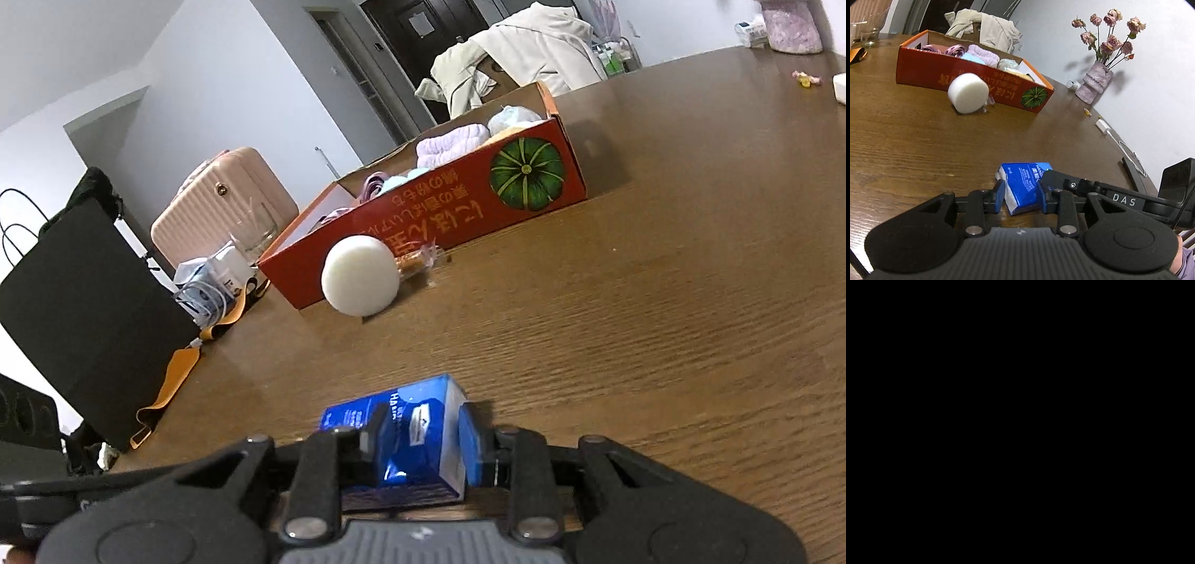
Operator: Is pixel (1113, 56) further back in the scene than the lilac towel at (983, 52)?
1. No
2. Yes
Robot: 2.
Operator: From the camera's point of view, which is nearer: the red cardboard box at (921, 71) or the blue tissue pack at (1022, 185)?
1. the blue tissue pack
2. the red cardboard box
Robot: 1.
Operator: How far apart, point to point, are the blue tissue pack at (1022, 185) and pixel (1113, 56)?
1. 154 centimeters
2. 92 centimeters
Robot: 2.
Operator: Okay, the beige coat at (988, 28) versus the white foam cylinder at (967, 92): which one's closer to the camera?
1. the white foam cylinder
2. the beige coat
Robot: 1.
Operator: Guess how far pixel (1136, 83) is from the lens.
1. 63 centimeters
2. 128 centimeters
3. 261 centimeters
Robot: 1.
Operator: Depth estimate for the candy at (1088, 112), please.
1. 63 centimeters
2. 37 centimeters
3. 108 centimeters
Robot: 1.
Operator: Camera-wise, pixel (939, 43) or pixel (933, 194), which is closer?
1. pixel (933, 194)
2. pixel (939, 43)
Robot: 1.
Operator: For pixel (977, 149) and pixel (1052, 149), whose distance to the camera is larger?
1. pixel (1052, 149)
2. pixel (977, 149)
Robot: 1.
